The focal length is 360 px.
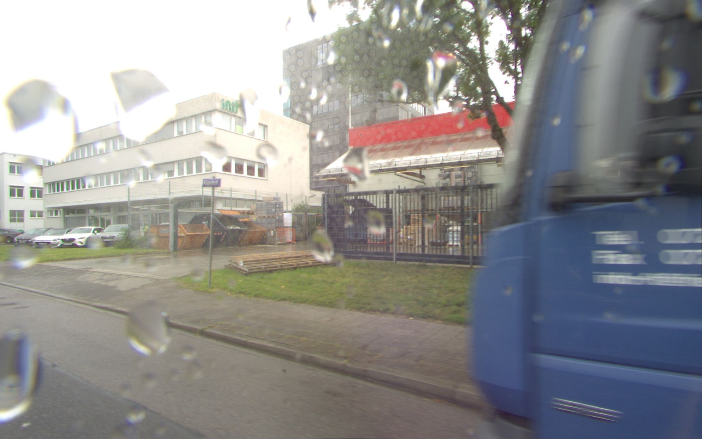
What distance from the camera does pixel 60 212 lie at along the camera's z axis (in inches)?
1876

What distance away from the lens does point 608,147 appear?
1.07m

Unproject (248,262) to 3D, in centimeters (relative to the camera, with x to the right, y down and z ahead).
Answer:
(-317, 107, 1102)

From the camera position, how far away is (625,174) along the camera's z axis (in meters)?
1.11

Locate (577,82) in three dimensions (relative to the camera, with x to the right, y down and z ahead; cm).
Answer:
(67, -41, 106)

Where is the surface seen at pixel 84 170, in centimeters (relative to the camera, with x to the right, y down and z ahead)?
(-3238, -651, 4349)

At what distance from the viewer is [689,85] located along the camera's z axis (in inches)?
85.2

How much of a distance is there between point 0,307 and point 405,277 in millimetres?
8756

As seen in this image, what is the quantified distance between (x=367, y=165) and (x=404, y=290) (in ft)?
52.9

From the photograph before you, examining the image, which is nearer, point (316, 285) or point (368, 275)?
point (316, 285)

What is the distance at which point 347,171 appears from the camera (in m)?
24.1

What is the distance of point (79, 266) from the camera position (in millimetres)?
13858

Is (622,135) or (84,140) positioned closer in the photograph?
(622,135)

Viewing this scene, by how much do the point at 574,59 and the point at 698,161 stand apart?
2.48 m

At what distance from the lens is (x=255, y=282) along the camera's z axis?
9.26 metres

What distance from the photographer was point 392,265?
11.4 meters

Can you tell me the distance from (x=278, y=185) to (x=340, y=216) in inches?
972

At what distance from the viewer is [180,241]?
2050 cm

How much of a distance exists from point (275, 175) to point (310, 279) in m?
28.6

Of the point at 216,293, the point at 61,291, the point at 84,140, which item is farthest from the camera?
the point at 84,140

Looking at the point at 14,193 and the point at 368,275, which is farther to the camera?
the point at 14,193

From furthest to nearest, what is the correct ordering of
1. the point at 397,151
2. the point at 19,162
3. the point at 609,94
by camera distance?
the point at 19,162
the point at 397,151
the point at 609,94

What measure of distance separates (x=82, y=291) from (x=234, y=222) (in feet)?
48.9
